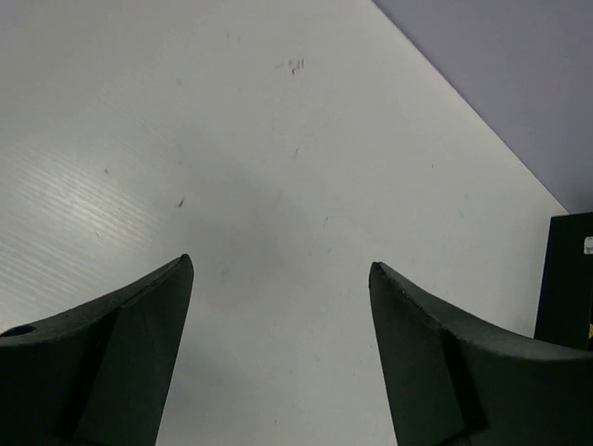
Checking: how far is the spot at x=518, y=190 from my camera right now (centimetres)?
62.5 centimetres
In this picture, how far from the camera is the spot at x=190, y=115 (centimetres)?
36.2 centimetres
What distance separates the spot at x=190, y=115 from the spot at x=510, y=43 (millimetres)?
421 millimetres
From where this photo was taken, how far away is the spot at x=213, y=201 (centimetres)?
36.4 centimetres
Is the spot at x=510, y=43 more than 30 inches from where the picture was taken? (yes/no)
no
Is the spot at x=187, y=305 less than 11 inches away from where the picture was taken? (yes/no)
yes
